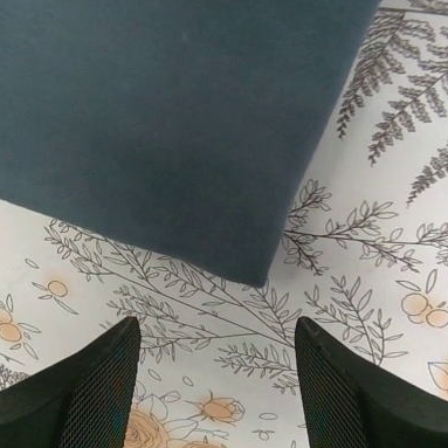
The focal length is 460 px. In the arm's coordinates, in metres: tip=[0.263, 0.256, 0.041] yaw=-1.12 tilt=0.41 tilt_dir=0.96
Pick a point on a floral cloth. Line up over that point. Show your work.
Floral cloth: pixel (436, 246)
Spot straight below the gripper: (232, 282)
Gap right in the picture ≈ 0.067 m
Gap up in the picture ≈ 0.022 m
Picture right, in the arm's axes = (cos(yaw), sin(yaw)) = (cos(-1.12), sin(-1.12)) = (0.436, -0.900)
Picture up, in the arm's axes = (-sin(yaw), cos(yaw)) = (0.900, 0.436)
Move = gap right · picture right + gap up · picture up = 0.067 · (0.436, -0.900) + 0.022 · (0.900, 0.436) = (0.049, -0.051) m
New position = tip + move = (0.263, 0.256) + (0.049, -0.051) = (0.312, 0.205) m
Length of the move = √(0.049² + (-0.051)²) = 0.071 m
Already lined up (within 0.02 m)? 0.071 ≥ 0.02, so no
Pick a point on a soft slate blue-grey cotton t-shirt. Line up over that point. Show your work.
Soft slate blue-grey cotton t-shirt: pixel (147, 114)
Spot straight below the gripper: (232, 282)
Gap right in the picture ≈ -0.024 m
Gap up in the picture ≈ 0.063 m
Picture right, in the arm's axes = (cos(yaw), sin(yaw)) = (cos(-1.12), sin(-1.12)) = (0.436, -0.900)
Picture up, in the arm's axes = (-sin(yaw), cos(yaw)) = (0.900, 0.436)
Move = gap right · picture right + gap up · picture up = -0.024 · (0.436, -0.900) + 0.063 · (0.900, 0.436) = (0.046, 0.049) m
New position = tip + move = (0.263, 0.256) + (0.046, 0.049) = (0.309, 0.305) m
Length of the move = √(0.046² + 0.049²) = 0.067 m
Already lined up (within 0.02 m)? 0.067 ≥ 0.02, so no
